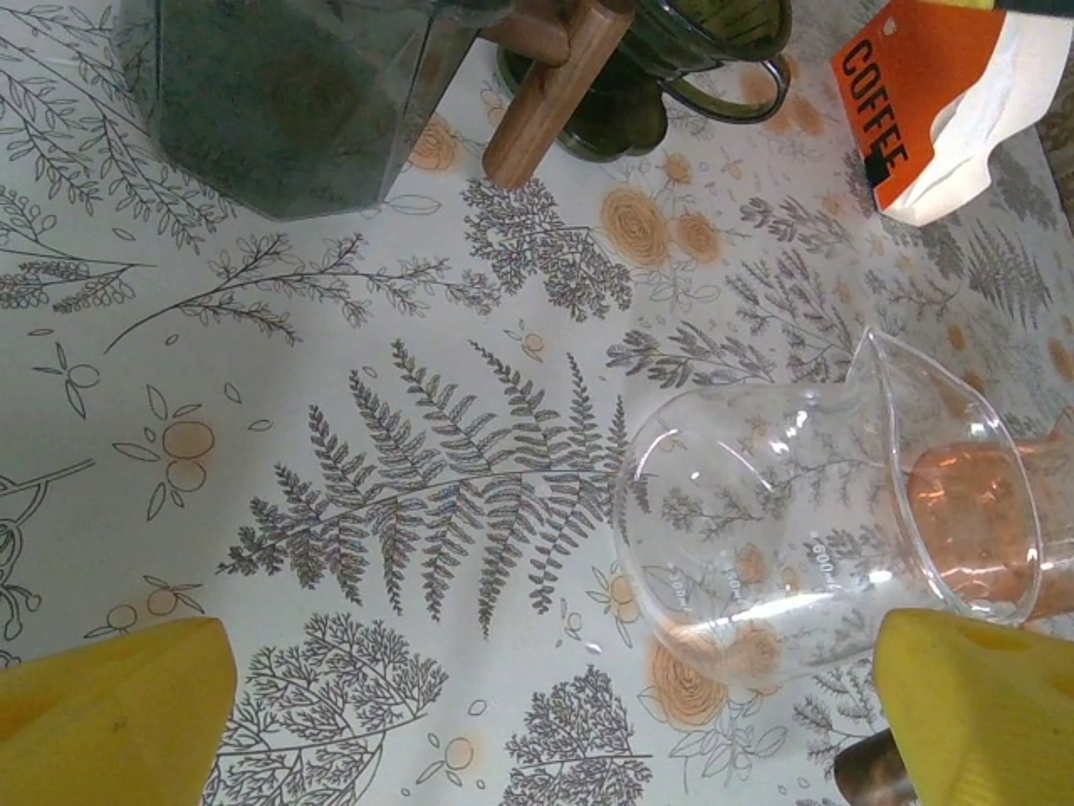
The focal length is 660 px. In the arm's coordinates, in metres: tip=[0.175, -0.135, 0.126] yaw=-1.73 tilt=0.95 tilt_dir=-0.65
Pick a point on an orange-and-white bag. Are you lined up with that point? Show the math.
Orange-and-white bag: at (932, 101)
Spot straight below the gripper: (331, 645)
Gap right in the picture: about 0.320 m
Gap up in the picture: about 0.311 m
Picture right, in the arm's axes = (cos(yaw), sin(yaw)) = (cos(-1.73), sin(-1.73)) = (-0.159, -0.987)
Picture up, in the arm's axes = (-sin(yaw), cos(yaw)) = (0.987, -0.159)
Move = gap right * picture right + gap up * picture up = 0.320 * (-0.159, -0.987) + 0.311 * (0.987, -0.159) = (0.256, -0.365) m
New position = tip + move = (0.175, -0.135) + (0.256, -0.365) = (0.431, -0.500) m
Distance to move = sqrt(0.256^2 + (-0.365)^2) = 0.446 m
Lined up (within 0.02 m)? 0.446 >= 0.02, so no
